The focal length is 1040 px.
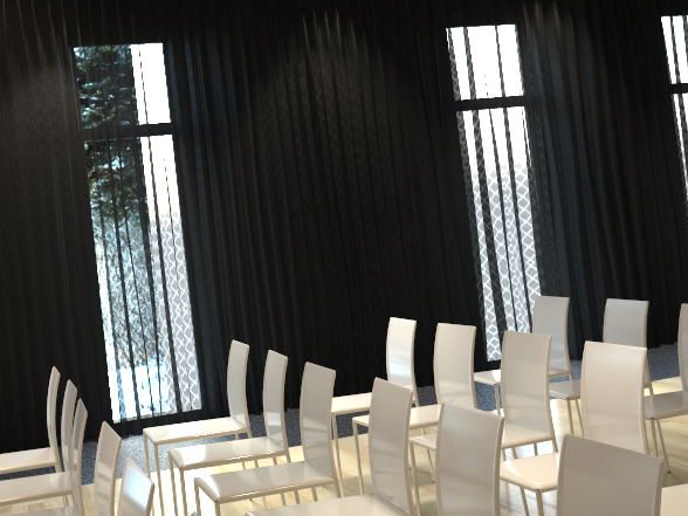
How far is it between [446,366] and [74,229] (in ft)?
11.4

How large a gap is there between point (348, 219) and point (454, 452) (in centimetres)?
535

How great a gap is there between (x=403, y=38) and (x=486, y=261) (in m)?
2.01

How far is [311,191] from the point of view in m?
8.26

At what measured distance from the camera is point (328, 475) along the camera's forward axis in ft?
13.6

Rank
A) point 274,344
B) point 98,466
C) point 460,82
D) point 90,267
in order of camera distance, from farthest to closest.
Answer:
point 460,82
point 274,344
point 90,267
point 98,466

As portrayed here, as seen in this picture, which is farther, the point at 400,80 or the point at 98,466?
the point at 400,80

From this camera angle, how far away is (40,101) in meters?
7.61

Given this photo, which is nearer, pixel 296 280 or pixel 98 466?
pixel 98 466

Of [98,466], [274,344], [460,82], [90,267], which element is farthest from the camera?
[460,82]

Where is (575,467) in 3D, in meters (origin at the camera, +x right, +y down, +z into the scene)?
(0.56, 0.50, 2.58)

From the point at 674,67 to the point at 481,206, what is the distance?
239 cm

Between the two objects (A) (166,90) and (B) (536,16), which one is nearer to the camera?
(A) (166,90)

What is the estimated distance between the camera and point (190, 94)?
8012 mm

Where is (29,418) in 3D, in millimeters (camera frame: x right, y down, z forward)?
(-2275, 1159, 7503)

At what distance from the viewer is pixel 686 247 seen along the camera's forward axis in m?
9.53

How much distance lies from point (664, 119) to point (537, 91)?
52.7 inches

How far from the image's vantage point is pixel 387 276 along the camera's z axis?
8.60 meters

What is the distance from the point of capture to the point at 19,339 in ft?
24.9

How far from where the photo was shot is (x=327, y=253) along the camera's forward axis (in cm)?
833

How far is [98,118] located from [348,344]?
2.66m

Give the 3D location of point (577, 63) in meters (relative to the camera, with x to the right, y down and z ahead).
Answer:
(2.05, -1.71, 9.14)

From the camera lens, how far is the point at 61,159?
763 centimetres
